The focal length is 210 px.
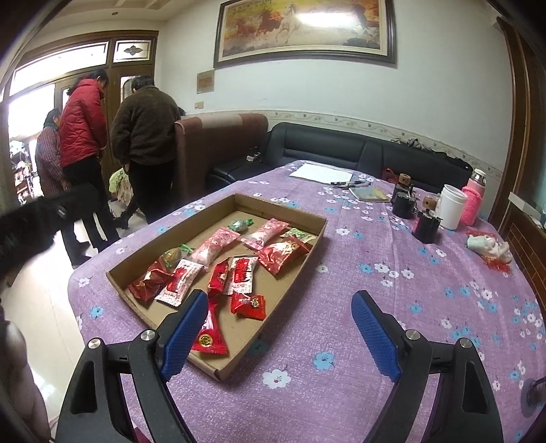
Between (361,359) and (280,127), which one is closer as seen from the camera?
(361,359)

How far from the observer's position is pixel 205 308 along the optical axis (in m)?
0.10

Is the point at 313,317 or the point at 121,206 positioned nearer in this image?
the point at 313,317

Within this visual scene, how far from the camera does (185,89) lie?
2.05 metres

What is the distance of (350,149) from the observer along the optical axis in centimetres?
139.0

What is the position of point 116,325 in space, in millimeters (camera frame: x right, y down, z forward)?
(-185, 104, 171)

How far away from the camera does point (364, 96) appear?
52.47 inches

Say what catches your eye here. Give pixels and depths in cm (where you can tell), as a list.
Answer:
- pink flask (474, 197)
- purple flowered tablecloth (392, 295): 25.5 cm
- black leather sofa (327, 146): 145.8 cm
- white cup (452, 206): 40.1 cm
- brown armchair (218, 146): 138.4 cm

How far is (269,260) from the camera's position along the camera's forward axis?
28.7 cm

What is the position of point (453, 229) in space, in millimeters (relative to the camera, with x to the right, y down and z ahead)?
(477, -13, 425)

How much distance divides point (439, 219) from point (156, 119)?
4.574ft

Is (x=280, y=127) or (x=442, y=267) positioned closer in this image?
(x=442, y=267)

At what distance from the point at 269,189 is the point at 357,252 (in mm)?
280

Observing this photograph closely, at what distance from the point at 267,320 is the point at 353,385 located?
11.0cm

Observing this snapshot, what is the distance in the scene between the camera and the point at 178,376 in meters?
0.15

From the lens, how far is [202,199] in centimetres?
45.4

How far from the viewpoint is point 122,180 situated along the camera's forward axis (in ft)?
5.74

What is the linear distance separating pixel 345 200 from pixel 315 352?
413 mm
